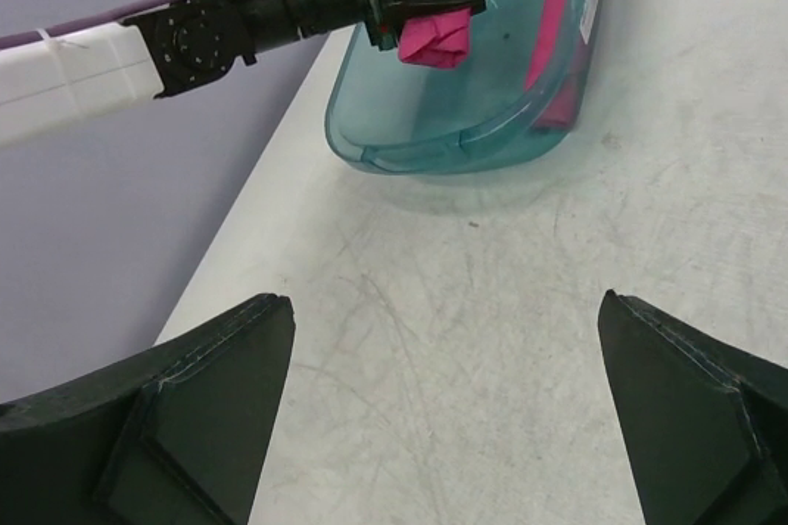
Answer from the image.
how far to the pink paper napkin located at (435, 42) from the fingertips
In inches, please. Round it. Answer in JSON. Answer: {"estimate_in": 14}
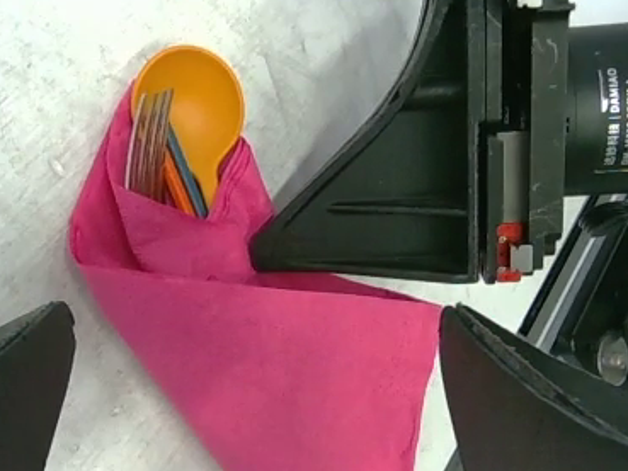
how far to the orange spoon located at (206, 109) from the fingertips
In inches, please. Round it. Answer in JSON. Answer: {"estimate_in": 5}
